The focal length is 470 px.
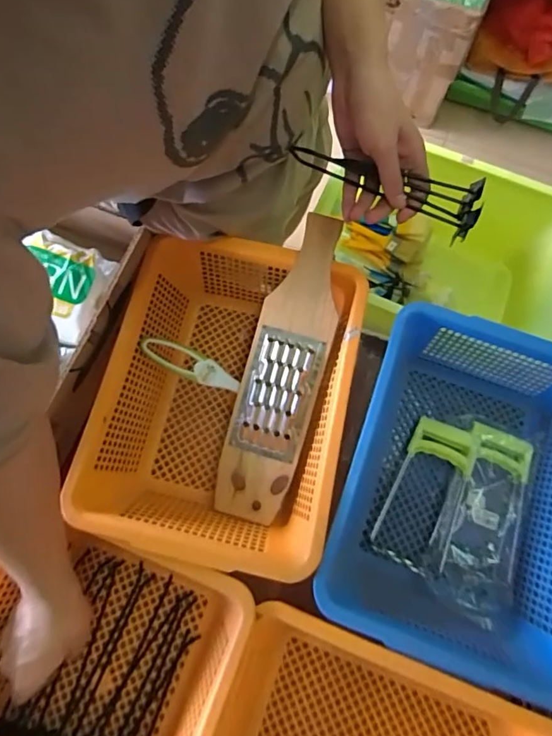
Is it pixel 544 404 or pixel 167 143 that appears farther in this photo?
pixel 544 404

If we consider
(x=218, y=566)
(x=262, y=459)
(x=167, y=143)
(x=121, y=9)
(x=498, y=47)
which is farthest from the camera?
(x=498, y=47)

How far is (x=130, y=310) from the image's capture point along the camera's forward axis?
0.578 metres

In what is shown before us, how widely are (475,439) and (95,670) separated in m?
0.551

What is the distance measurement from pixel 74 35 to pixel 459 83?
1938 millimetres

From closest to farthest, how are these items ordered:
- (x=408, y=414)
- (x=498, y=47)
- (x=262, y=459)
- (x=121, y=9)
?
(x=121, y=9), (x=262, y=459), (x=408, y=414), (x=498, y=47)

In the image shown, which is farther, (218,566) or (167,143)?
(218,566)

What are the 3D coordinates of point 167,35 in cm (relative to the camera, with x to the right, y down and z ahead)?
(-5.7, -17.5, 22.7)

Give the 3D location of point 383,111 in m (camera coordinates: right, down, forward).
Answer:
(0.097, -0.232, 0.394)

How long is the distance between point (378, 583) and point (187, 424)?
320 millimetres

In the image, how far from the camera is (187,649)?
0.627m

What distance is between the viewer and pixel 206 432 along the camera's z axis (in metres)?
0.670

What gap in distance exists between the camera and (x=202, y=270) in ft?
2.118

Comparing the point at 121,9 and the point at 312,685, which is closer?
the point at 121,9

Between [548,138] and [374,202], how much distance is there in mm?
1935

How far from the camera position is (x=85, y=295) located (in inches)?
21.72

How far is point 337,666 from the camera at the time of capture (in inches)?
24.66

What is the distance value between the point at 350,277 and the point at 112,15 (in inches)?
16.51

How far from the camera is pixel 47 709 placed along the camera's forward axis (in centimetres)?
61.1

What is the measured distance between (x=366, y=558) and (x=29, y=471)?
0.431 metres

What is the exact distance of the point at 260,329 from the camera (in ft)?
1.929

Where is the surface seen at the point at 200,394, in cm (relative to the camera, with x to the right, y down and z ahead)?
(-10.7, 3.3, 68.1)

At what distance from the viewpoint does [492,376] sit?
2.117ft
